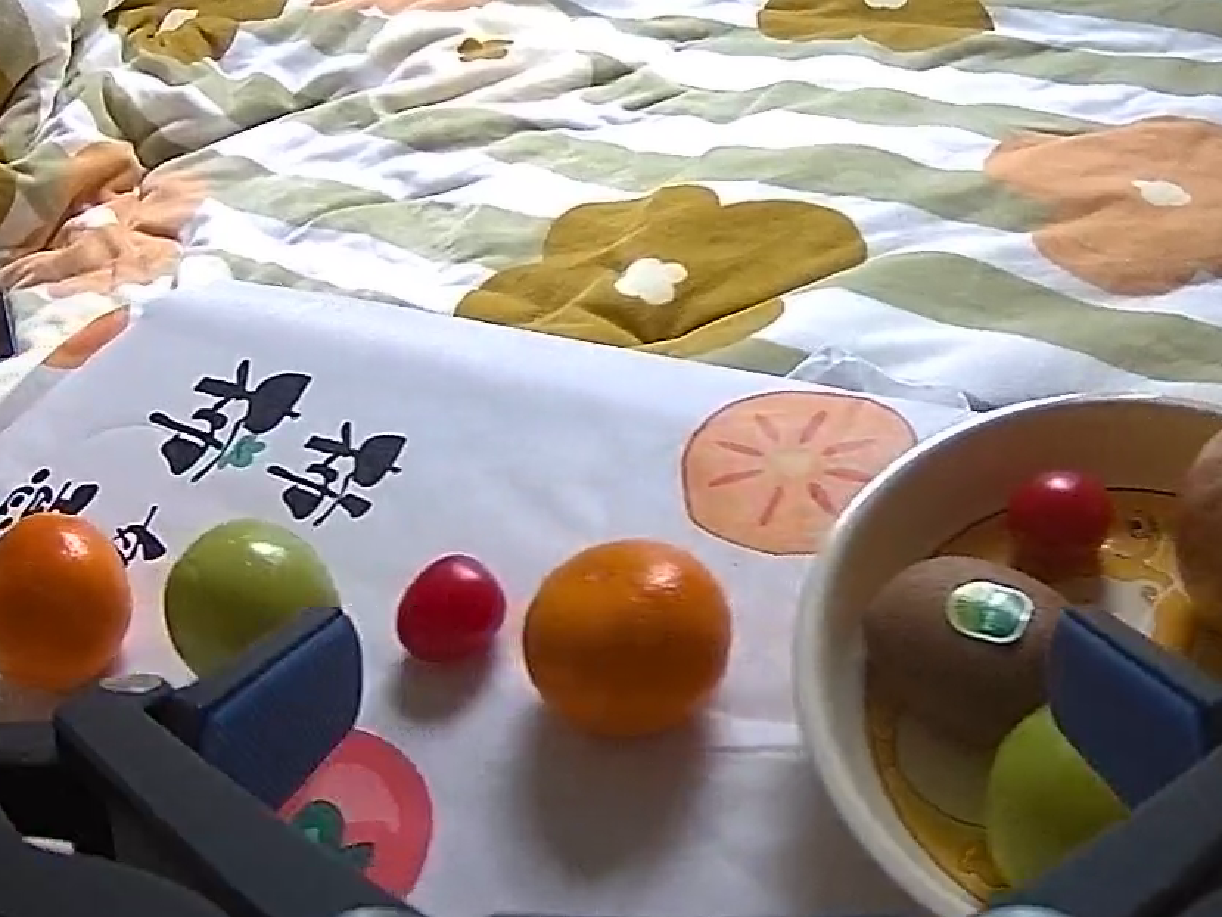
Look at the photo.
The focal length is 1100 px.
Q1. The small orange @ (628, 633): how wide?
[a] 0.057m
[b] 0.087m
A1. [a]

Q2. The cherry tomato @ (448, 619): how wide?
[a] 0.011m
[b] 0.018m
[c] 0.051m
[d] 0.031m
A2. [d]

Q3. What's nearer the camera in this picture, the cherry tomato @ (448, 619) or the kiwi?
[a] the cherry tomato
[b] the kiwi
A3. [b]

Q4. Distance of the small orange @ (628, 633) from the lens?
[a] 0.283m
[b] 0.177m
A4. [a]

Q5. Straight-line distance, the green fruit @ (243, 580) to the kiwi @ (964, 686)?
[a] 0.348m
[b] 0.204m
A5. [b]

